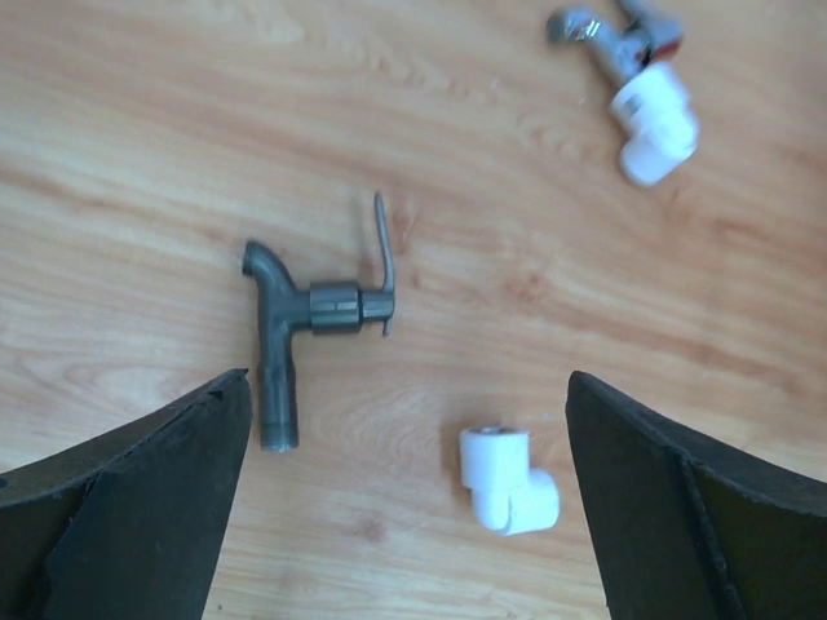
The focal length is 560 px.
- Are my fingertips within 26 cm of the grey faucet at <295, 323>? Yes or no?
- yes
